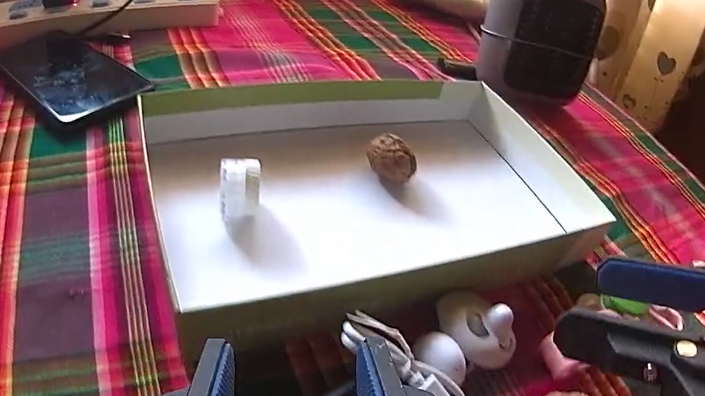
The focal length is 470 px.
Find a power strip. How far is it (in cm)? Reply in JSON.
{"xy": [89, 10], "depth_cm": 36.2}
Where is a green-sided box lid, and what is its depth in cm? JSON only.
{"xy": [370, 298], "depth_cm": 18.0}
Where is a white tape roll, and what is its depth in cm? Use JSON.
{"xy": [240, 187], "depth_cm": 21.3}
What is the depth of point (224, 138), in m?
0.276
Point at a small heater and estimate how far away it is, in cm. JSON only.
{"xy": [540, 29], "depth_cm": 32.7}
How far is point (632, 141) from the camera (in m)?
0.392
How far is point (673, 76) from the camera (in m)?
0.705
